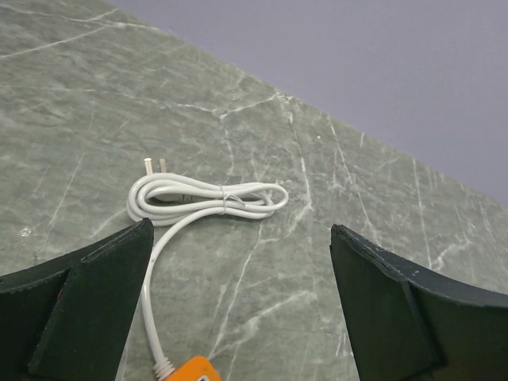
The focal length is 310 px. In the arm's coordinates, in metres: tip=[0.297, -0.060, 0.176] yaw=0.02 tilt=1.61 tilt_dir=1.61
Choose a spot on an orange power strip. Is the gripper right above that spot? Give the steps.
Orange power strip: pixel (198, 369)
Going straight down, the gripper lands at: (157, 324)
Gap right in the picture ≈ 0.033 m
Gap up in the picture ≈ -0.033 m
Picture right, in the arm's axes = (cos(yaw), sin(yaw)) = (cos(0.02), sin(0.02)) = (1.000, 0.020)
Picture up, in the arm's axes = (-sin(yaw), cos(yaw)) = (-0.020, 1.000)
Move = gap right × picture right + gap up × picture up = 0.033 × (1.000, 0.020) + (-0.033) × (-0.020, 1.000) = (0.034, -0.032) m
Goal = tip + move = (0.297, -0.060) + (0.034, -0.032) = (0.331, -0.092) m
Length of the move = √(0.034² + (-0.032)²) = 0.047 m
Lined up (within 0.02 m)? 0.047 ≥ 0.02, so no
